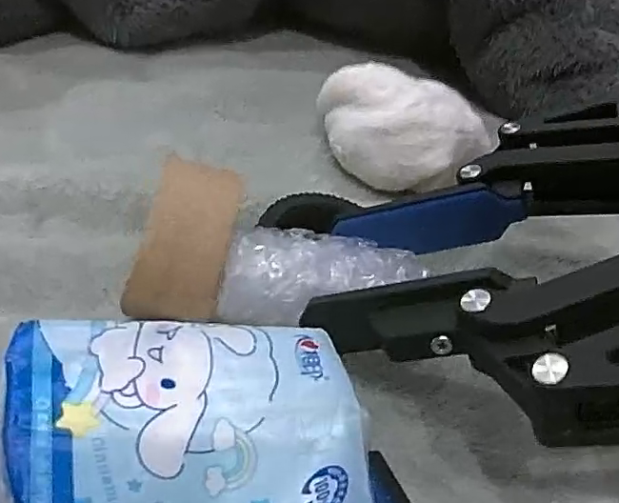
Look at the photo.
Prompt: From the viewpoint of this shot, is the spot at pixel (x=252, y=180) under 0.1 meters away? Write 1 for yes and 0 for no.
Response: 0

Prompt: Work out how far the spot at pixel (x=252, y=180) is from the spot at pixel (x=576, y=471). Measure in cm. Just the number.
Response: 15.3

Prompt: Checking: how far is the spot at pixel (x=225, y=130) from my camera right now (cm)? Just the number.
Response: 24.6

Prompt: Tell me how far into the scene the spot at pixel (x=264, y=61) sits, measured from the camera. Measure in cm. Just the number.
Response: 31.5

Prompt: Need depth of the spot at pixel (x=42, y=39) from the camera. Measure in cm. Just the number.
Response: 29.3

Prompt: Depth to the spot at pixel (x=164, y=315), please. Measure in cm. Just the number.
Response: 13.2

